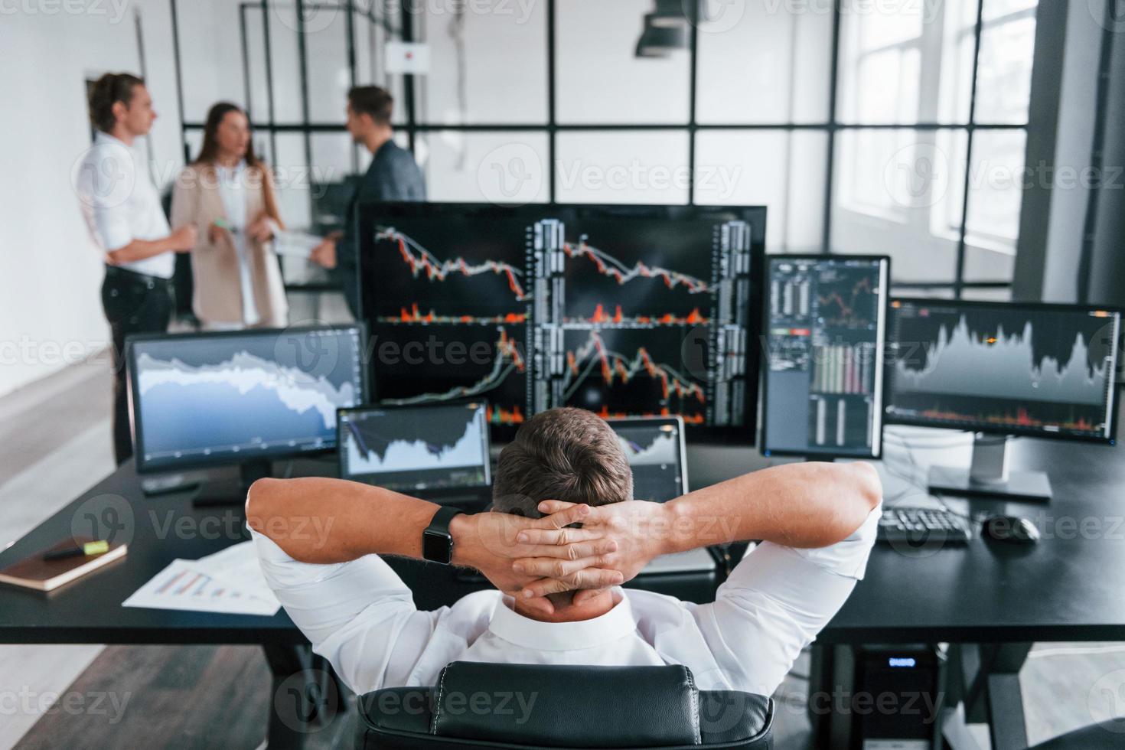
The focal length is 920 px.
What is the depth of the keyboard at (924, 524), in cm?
171.3
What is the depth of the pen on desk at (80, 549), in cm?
162.9
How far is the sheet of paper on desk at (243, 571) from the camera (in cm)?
160.4
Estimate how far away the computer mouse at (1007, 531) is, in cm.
171.3
